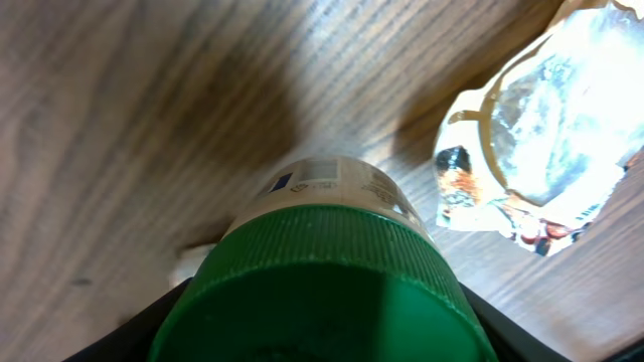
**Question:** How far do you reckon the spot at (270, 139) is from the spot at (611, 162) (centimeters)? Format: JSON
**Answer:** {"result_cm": 17.1}

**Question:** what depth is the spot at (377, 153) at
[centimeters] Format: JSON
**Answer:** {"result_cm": 18.3}

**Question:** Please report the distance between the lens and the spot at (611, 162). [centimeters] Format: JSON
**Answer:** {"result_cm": 16.0}

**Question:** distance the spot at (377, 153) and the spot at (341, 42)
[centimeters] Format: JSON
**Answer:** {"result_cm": 6.2}

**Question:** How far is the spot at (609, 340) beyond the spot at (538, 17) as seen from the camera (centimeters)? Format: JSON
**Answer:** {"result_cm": 16.1}

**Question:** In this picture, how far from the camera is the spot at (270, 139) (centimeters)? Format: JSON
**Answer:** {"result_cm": 17.0}

